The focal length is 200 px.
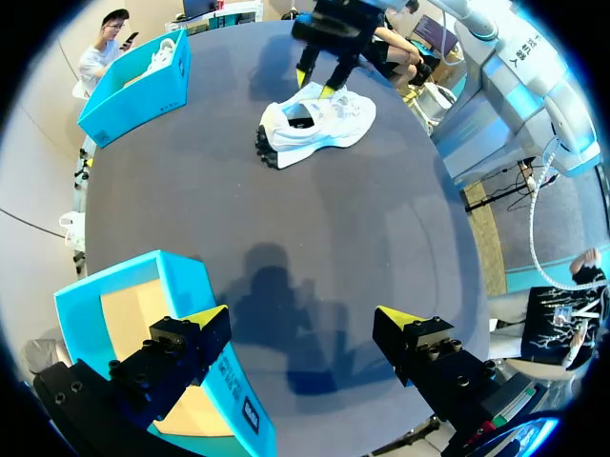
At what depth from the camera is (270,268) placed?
327 millimetres

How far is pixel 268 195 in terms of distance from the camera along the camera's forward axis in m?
0.354

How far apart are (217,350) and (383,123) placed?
1.847ft

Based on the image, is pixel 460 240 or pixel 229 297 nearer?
pixel 229 297

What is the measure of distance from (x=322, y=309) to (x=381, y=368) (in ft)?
0.613

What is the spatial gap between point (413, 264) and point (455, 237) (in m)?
0.168

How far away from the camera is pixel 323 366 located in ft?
0.989

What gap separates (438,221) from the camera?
40.2 cm

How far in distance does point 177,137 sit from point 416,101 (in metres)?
1.924

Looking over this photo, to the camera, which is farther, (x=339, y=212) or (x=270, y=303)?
(x=339, y=212)

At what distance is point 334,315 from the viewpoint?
1.064ft

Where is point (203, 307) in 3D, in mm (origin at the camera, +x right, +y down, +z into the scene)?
(-139, 103, 244)

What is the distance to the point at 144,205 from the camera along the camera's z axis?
0.313m

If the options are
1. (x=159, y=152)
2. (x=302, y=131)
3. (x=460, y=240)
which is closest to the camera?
(x=302, y=131)

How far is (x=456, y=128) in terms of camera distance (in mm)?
549

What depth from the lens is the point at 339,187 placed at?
37.9 centimetres

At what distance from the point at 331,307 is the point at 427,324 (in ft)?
0.889

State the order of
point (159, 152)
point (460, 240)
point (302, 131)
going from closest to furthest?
point (302, 131) → point (159, 152) → point (460, 240)

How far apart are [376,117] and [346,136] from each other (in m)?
0.164

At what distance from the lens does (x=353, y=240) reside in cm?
35.9

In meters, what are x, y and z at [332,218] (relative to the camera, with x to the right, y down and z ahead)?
(0.052, -0.026, 0.362)

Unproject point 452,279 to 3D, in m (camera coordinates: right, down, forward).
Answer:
(0.357, 0.111, 0.377)

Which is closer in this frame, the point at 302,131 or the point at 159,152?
the point at 302,131
